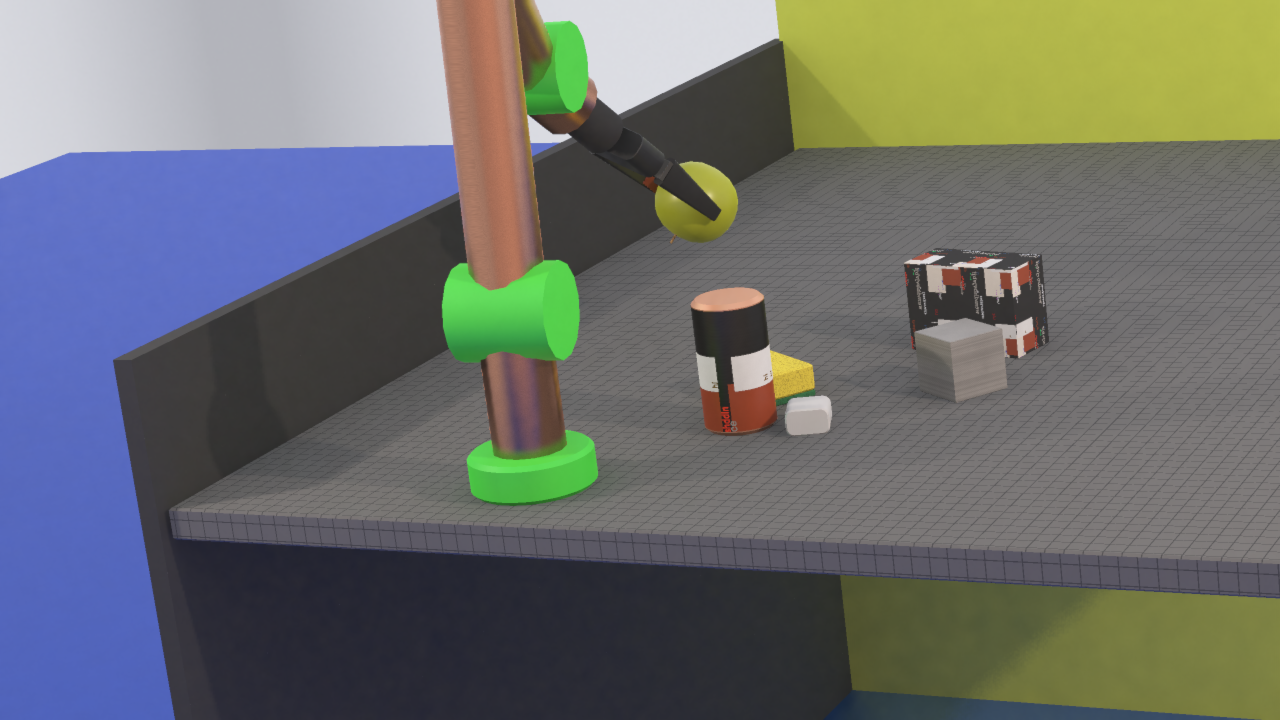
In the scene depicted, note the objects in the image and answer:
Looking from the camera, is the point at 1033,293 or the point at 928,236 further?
the point at 928,236

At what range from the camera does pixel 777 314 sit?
3045 mm

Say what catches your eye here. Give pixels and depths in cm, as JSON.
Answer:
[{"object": "charger", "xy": [808, 416], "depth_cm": 262.2}, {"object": "box", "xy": [980, 294], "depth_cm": 278.8}]

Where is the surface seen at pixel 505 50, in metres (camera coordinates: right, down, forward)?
(-0.112, -0.258, 2.464)

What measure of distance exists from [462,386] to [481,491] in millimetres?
389

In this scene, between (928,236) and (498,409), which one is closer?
(498,409)

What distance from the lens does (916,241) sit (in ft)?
10.754

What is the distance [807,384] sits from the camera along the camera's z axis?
8.980 feet

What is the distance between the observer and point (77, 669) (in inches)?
177.09

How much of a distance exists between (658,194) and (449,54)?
536 millimetres

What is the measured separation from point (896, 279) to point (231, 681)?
2.773 feet

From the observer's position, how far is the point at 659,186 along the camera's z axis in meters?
2.971

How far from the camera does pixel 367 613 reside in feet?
9.683

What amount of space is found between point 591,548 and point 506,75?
0.400m

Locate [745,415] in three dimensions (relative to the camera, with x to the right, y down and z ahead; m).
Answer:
(0.094, 0.050, 2.643)

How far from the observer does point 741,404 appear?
2640 mm

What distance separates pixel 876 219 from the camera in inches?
134.00

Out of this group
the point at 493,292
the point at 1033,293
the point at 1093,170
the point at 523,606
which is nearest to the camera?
the point at 493,292
